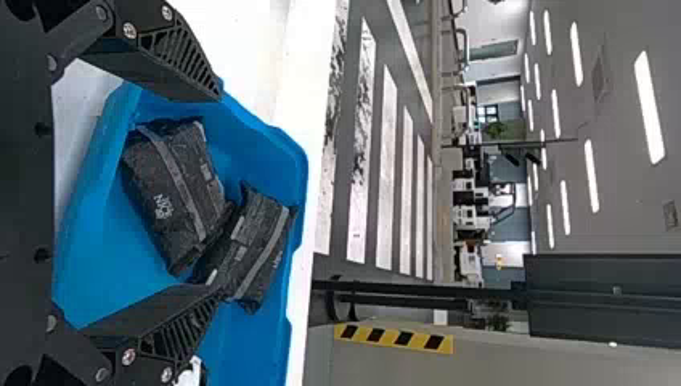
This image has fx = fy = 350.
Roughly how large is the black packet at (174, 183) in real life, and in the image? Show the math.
True size ≈ 12.9 cm
Edge pixels: (150, 123), (202, 252)
Apparent size = √((202 − 150)² + (252 − 123)²) = 139 px
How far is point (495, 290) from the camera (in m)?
1.429
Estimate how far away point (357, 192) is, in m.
2.942
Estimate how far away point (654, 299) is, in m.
1.229
